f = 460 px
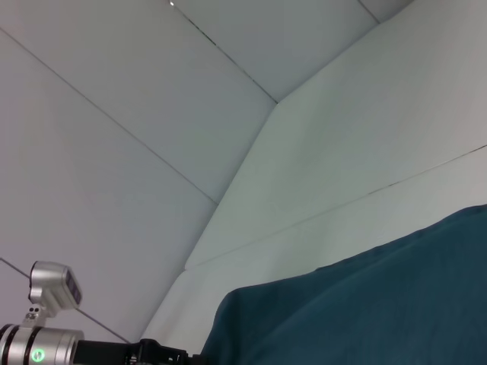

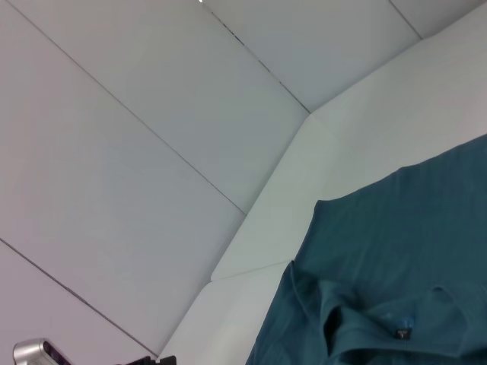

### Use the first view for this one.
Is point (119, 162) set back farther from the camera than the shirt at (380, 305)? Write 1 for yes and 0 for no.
1

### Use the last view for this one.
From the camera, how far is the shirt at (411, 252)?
The camera sees the shirt at (411, 252) at a depth of 53cm.

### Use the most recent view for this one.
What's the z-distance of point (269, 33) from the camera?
The picture puts point (269, 33) at a depth of 116cm.

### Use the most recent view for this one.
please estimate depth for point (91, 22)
Point (91, 22) sits 102cm from the camera.

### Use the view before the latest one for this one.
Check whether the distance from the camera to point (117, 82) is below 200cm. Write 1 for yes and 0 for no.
1

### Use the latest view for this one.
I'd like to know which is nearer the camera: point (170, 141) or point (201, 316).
In the depth comparison of point (170, 141) and point (201, 316), the closer one is point (201, 316).

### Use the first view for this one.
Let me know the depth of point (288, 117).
In camera coordinates, point (288, 117) has a depth of 116cm.

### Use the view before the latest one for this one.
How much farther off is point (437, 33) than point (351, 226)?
The additional distance from the camera to point (437, 33), beyond point (351, 226), is 19cm.

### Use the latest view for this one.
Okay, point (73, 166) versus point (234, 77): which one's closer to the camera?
Measured from the camera, the closer of point (73, 166) and point (234, 77) is point (73, 166).

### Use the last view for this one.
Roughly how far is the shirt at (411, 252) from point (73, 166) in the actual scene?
The straight-line distance between the shirt at (411, 252) and point (73, 166) is 70cm.

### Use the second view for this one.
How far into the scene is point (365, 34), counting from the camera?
The range from the camera to point (365, 34) is 106cm.

